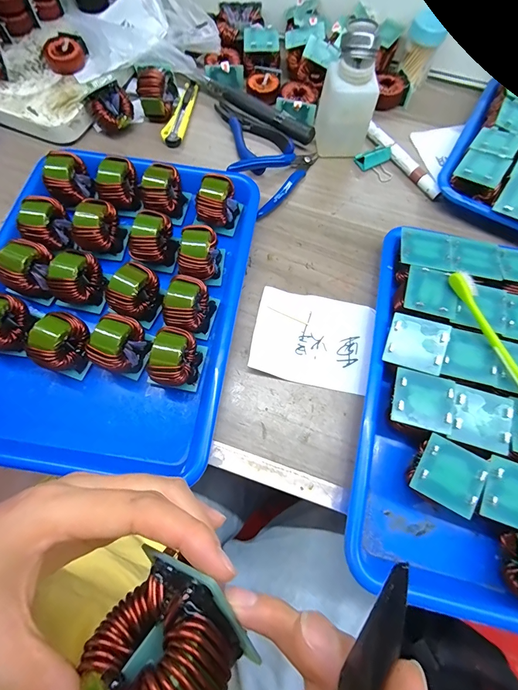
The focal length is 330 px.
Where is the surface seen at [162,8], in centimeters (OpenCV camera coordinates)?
(-12.7, -44.4, 44.0)

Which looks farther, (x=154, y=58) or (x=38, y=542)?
(x=154, y=58)

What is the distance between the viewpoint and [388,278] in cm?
33.2

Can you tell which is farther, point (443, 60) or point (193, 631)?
point (443, 60)

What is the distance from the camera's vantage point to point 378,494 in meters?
0.281

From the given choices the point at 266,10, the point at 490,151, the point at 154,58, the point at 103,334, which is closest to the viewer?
the point at 103,334

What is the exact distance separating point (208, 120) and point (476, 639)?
69.9cm

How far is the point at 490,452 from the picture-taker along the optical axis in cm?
25.7

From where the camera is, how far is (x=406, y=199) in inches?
16.11

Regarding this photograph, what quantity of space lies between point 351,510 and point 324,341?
0.501 feet

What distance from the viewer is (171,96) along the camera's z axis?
43.3 centimetres

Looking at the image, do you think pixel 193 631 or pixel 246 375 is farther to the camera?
pixel 246 375

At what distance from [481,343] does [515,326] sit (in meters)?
0.038

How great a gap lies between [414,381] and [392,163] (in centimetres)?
30.7

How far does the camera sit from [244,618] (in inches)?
4.70

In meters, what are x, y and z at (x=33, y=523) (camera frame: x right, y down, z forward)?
(-0.081, 0.064, 0.119)

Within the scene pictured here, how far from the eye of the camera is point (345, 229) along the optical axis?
15.24 inches

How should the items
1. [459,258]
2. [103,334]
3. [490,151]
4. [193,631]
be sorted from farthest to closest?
[490,151], [459,258], [103,334], [193,631]

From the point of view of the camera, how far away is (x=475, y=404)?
26.8 cm

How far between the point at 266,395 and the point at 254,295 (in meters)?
0.107

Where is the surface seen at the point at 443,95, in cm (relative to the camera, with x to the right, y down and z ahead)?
(26.9, -36.4, 48.6)

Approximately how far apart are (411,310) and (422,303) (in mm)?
11

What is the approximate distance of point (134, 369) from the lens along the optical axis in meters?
0.306
